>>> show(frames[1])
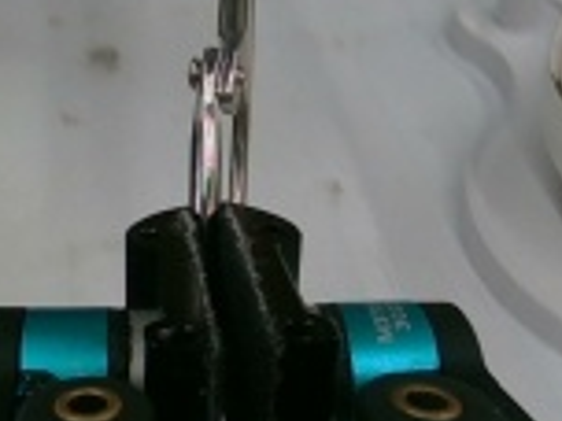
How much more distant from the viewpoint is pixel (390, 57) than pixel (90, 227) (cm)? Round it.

Close to 10 cm.

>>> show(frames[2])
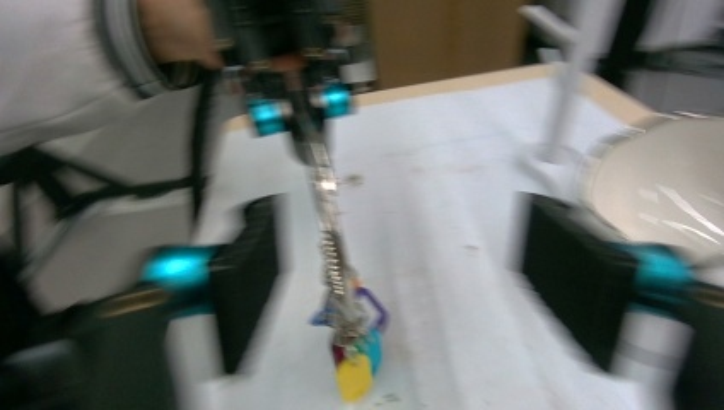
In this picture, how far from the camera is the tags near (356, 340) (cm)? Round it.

21 cm.

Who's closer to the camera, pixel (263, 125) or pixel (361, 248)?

Pixel (263, 125).

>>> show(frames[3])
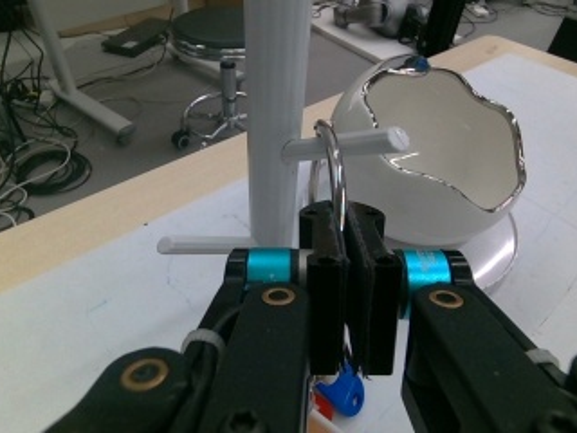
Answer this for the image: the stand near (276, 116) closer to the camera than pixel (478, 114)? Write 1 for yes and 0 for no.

1

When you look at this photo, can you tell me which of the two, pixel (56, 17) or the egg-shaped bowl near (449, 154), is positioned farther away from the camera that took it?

Probably pixel (56, 17).

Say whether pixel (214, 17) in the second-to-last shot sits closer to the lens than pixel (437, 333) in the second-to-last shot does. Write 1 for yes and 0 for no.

1

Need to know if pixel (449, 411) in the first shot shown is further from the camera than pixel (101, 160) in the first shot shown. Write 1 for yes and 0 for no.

0

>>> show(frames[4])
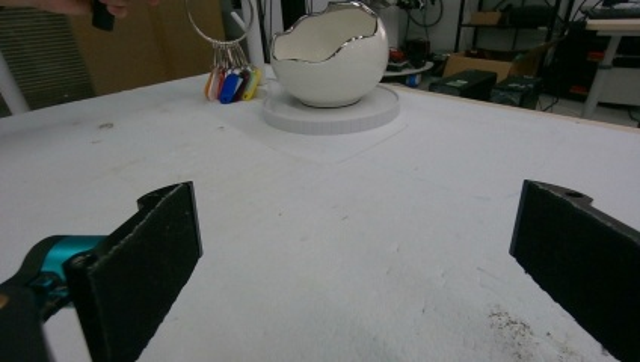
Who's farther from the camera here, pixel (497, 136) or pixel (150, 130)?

Pixel (150, 130), I'd say.

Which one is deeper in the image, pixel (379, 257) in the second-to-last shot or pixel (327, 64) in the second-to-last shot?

Pixel (327, 64) in the second-to-last shot is the more distant one.

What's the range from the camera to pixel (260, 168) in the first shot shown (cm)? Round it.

It's 37 cm away.

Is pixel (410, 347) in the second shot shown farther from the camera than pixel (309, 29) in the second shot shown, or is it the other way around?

Pixel (410, 347) in the second shot shown, it's more distant.

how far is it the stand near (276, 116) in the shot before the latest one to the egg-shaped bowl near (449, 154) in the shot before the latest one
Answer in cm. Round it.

My estimate is 22 cm.

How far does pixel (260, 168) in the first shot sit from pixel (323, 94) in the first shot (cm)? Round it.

I get 7 cm.

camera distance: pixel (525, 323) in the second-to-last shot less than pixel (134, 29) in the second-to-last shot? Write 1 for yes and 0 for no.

1

